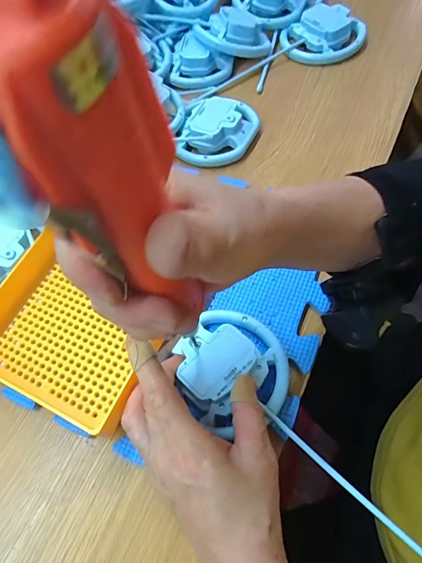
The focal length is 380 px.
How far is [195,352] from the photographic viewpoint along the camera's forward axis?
0.942 feet

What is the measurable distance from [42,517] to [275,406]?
19.3 centimetres

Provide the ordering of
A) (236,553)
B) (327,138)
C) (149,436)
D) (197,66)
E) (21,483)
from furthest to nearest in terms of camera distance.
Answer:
(197,66), (327,138), (21,483), (149,436), (236,553)

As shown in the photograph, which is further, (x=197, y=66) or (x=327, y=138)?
(x=197, y=66)

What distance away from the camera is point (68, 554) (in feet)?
0.815

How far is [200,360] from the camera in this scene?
0.931ft

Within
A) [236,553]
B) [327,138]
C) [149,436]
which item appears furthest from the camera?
[327,138]

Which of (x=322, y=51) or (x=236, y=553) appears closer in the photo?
(x=236, y=553)

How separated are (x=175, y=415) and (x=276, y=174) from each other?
11.94 inches

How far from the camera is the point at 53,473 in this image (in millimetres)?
279

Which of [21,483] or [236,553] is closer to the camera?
[236,553]

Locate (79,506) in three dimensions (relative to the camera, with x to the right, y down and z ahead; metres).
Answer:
(-0.100, 0.169, 0.265)

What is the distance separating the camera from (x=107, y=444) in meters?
0.288

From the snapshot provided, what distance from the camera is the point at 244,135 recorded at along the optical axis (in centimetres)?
44.2

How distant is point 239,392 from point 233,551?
9.3 cm

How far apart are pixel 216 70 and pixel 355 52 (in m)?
0.181

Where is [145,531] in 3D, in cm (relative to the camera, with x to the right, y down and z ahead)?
(-4.8, 17.9, 25.6)

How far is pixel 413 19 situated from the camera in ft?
1.884

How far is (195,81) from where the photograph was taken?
512 mm

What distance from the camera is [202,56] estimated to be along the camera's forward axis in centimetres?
51.2

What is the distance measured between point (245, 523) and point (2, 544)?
187 mm

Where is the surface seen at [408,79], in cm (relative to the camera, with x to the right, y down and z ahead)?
(24.0, -24.6, 51.4)

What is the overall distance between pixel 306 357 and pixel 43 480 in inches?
9.01
